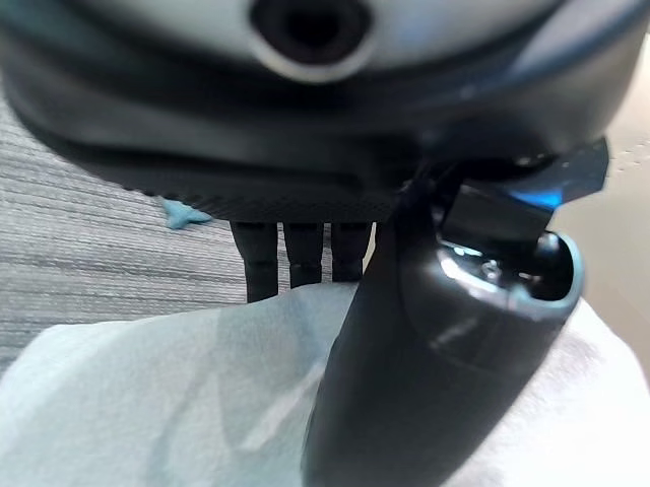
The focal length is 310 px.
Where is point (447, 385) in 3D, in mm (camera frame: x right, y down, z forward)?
(26, 32, 75)

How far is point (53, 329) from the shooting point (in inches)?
4.67

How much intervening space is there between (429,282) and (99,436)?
118 millimetres

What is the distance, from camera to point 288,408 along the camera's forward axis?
108 mm

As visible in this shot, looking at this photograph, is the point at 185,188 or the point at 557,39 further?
the point at 185,188

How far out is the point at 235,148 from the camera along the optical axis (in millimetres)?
61

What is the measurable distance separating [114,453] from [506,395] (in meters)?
0.12

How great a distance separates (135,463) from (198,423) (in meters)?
0.02

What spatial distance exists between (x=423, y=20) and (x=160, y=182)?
0.06 m

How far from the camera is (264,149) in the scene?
0.203ft

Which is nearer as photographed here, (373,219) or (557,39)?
(557,39)

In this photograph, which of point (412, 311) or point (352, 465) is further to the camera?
point (352, 465)

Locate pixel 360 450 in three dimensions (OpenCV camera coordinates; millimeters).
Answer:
(6, 61, 97)

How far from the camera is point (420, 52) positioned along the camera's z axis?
49 millimetres

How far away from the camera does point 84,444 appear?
9.9cm

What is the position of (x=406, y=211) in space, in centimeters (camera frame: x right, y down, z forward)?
(1.7, -1.1, 7.7)

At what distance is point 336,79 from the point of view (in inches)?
2.01

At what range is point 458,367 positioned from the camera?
7.1cm

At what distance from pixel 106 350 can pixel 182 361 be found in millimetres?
30

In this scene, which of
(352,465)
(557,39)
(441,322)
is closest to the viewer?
(557,39)

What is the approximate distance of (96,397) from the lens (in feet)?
0.35

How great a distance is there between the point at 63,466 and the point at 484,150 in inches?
5.95

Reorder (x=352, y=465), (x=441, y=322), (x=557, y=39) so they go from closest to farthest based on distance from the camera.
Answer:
(x=557, y=39) < (x=441, y=322) < (x=352, y=465)
